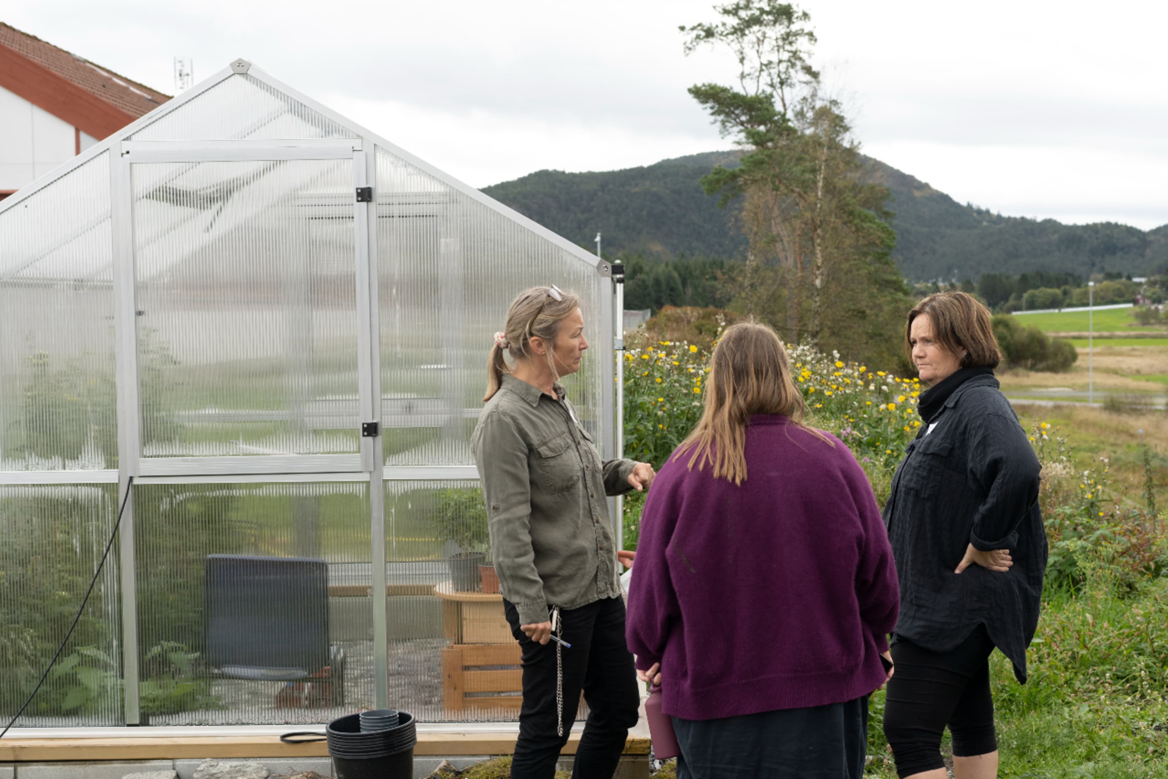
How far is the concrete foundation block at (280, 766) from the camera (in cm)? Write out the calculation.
Endpoints: (230, 761), (331, 761)
True span: about 39.3 cm
Span in the image = 331 - 230 = 101 px
Focal length: about 940 px
Distance = focal length * true span / span in the image = 940 * 39.3 / 101 = 365.8 cm
